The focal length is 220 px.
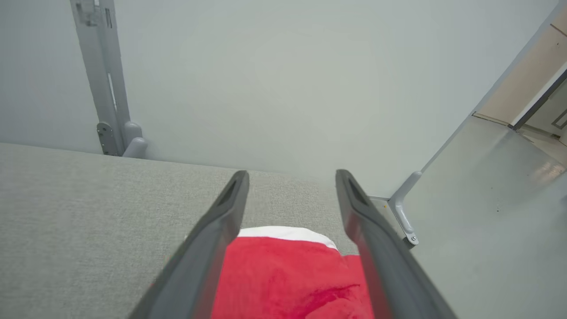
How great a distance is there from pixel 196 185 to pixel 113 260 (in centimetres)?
13.7

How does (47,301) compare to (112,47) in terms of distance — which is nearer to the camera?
(47,301)

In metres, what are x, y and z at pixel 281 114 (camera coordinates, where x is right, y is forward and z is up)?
(-0.007, 0.596, 0.115)

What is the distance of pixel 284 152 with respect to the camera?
674 millimetres

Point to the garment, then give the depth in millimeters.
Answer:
(288, 279), 190 millimeters

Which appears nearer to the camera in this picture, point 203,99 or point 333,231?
point 333,231

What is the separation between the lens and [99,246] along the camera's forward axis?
8.63 inches

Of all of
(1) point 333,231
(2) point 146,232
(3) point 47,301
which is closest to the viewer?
(3) point 47,301

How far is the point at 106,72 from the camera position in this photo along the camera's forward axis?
0.482 metres

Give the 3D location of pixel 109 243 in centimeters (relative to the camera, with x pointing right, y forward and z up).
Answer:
(-18.4, 22.5, -9.1)

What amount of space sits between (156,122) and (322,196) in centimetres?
47.4

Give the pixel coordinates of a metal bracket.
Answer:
(400, 214)

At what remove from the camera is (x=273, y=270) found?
0.635ft

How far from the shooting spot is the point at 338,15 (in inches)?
18.09

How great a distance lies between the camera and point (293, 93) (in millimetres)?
561

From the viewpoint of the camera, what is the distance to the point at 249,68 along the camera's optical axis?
20.16 inches

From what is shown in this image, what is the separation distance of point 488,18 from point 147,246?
0.786m

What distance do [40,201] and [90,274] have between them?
0.121 meters

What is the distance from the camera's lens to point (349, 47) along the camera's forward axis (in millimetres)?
502
